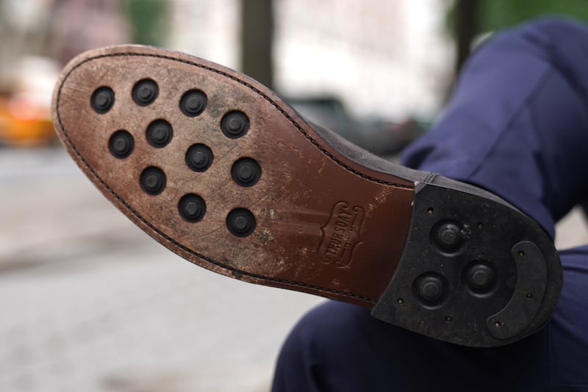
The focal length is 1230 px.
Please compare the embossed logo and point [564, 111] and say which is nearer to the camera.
The embossed logo

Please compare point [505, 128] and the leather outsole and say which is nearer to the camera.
The leather outsole

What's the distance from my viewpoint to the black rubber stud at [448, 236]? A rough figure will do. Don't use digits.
Sixty-seven centimetres

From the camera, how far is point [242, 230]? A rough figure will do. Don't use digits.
Sixty-nine centimetres

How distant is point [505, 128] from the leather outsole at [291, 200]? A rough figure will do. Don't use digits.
Nineteen centimetres

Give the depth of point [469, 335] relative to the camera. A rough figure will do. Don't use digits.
Sixty-seven centimetres

